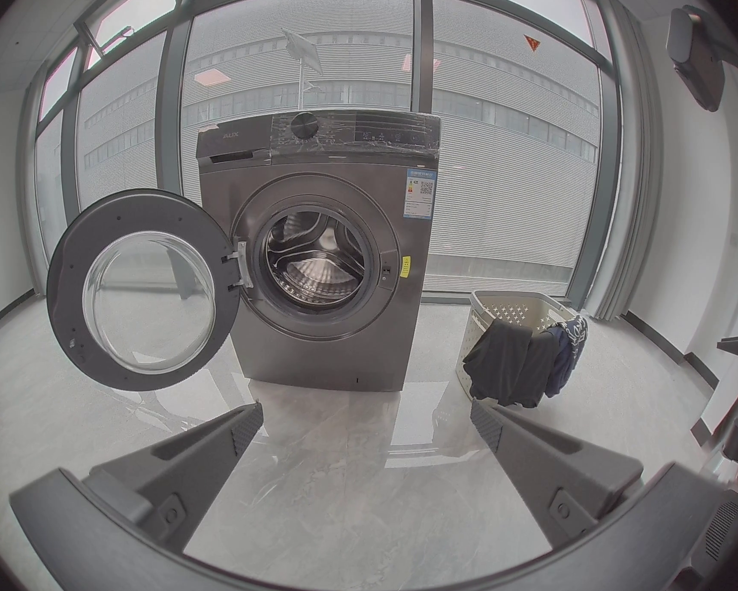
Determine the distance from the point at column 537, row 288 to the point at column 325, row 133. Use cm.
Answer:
180.2
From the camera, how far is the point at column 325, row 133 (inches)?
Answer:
15.9
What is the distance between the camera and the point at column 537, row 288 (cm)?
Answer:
149.8
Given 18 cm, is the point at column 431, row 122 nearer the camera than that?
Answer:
nope
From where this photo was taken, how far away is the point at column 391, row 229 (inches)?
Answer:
20.0
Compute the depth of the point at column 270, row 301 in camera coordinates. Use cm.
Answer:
59.5
